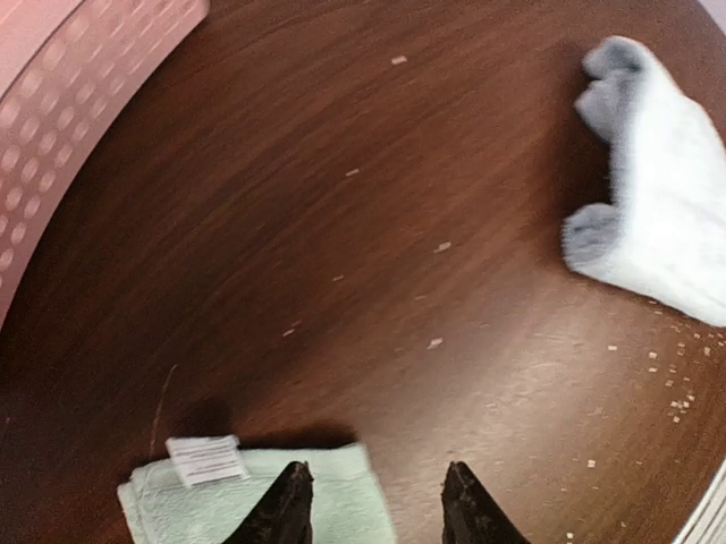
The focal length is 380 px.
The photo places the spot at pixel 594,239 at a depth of 18.0 cm.
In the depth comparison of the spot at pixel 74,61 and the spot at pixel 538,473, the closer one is the spot at pixel 74,61.
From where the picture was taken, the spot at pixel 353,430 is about 17.1 cm away.
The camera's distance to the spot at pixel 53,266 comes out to 15.4 cm.
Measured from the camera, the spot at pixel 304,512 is 8.8 cm away.
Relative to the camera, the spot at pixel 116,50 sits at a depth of 13.0 cm.
